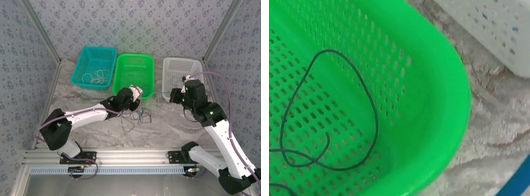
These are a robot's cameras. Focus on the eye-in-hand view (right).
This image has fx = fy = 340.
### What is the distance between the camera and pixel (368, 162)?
Maybe 249 mm.

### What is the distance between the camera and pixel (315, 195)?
Maybe 235 mm.

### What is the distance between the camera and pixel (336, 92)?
Maybe 284 mm.

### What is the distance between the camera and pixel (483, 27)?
Maybe 285 mm.

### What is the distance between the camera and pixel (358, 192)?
Maybe 236 mm.

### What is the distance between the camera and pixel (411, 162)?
Maybe 150 mm.

